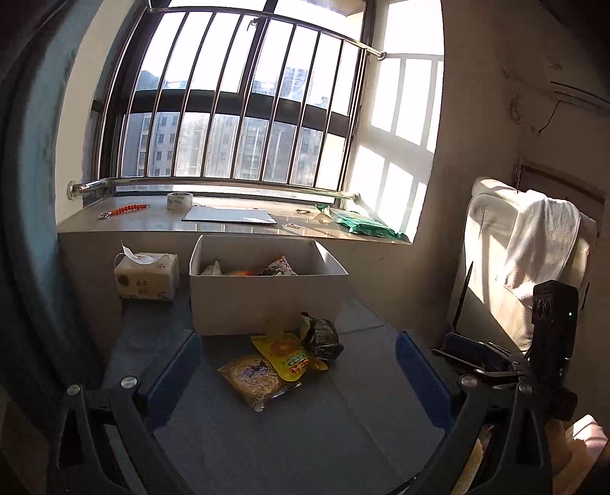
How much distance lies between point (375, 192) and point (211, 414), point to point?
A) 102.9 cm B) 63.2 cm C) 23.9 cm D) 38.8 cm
A) 102.9 cm
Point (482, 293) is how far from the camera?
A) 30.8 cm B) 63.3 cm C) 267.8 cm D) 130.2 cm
B) 63.3 cm
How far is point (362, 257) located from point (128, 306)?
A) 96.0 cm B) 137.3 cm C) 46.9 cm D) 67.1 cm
D) 67.1 cm
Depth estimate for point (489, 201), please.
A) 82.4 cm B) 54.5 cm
B) 54.5 cm
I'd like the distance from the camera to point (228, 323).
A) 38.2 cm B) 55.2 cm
A) 38.2 cm
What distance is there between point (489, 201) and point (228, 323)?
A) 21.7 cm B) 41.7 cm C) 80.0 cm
C) 80.0 cm
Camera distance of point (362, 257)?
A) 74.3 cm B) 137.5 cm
A) 74.3 cm
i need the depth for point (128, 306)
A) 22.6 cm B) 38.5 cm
B) 38.5 cm
